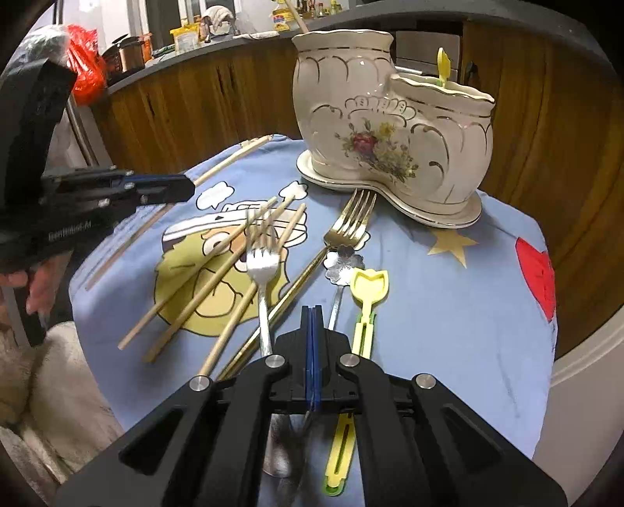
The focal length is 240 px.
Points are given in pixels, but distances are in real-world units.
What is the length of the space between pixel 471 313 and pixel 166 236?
0.876 ft

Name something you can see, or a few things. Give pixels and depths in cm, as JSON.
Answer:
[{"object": "holder", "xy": [390, 128], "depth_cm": 14.1}, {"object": "silver fork", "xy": [260, 269], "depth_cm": 16.7}, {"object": "flower-headed spoon", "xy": [342, 264], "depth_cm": 16.4}, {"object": "blue cartoon cloth", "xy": [449, 312], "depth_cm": 13.4}, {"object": "yellow shovel-shaped utensil", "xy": [368, 284], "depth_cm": 15.2}, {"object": "gold fork", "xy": [347, 230], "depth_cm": 19.2}]

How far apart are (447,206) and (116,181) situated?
9.77 inches

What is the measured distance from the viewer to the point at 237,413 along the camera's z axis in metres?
0.06

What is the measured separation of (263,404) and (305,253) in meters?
0.13

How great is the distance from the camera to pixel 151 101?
2.788 ft

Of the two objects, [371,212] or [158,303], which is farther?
[371,212]

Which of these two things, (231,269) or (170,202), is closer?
(170,202)

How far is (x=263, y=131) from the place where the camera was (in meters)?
1.23

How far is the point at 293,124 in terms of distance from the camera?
125.8 centimetres

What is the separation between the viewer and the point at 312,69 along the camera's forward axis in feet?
0.45

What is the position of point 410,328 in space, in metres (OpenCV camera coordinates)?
(0.061, 0.044, 0.131)

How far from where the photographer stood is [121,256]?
194 mm

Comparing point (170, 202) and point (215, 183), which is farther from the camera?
point (215, 183)

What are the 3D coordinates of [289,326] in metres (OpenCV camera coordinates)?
(-0.012, 0.042, 0.140)

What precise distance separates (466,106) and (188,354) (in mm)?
232

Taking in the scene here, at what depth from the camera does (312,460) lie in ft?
0.29

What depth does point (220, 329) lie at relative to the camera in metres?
0.14
